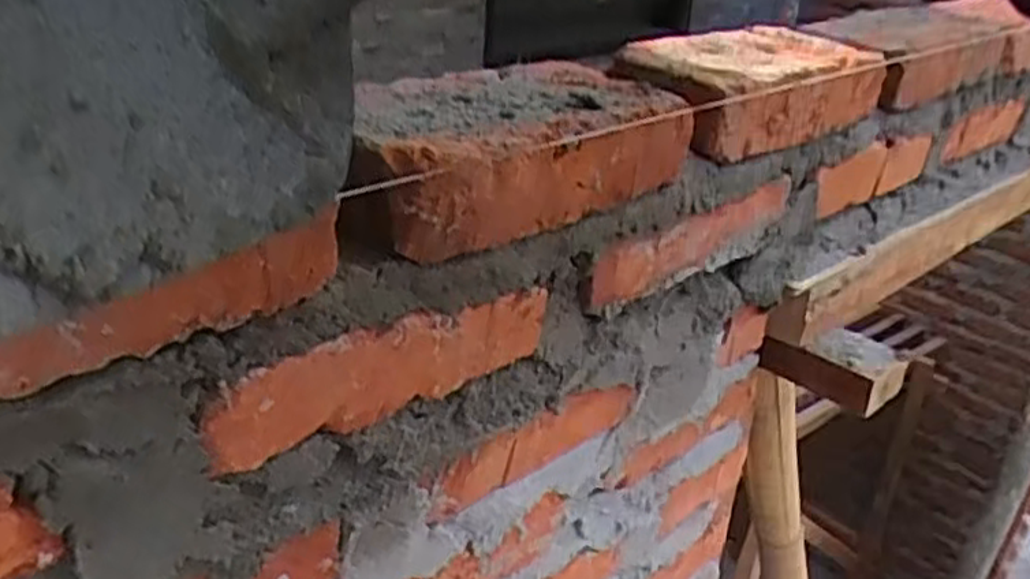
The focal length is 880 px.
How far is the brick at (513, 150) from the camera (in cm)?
45.5
